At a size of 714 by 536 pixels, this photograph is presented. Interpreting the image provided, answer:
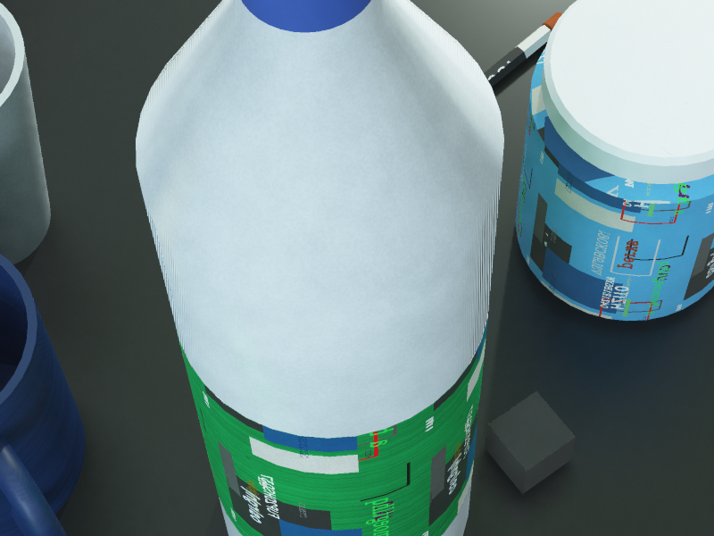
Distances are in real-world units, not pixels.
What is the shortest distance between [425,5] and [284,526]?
27.4cm

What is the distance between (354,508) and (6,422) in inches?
4.61

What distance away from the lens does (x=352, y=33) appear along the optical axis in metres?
0.354

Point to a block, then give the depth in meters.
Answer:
(529,441), 0.600 meters

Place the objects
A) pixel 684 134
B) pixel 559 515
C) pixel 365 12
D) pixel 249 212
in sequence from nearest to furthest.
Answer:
pixel 365 12, pixel 249 212, pixel 684 134, pixel 559 515

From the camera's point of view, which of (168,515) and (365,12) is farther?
(168,515)

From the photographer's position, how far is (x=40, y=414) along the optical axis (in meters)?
0.561

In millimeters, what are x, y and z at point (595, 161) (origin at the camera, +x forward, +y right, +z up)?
(562, 78, 35)

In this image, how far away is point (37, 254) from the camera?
666mm

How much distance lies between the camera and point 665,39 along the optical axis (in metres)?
0.572

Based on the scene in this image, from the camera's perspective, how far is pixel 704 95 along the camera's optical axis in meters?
0.562

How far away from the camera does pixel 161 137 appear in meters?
0.396

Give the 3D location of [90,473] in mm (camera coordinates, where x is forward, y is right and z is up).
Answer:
(621, -96, -74)

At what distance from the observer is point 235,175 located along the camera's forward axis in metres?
0.378

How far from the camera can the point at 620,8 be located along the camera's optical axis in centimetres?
57.9

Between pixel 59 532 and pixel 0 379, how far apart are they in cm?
11.0

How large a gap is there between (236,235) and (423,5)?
35.3 centimetres

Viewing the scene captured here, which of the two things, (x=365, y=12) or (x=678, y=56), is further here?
(x=678, y=56)
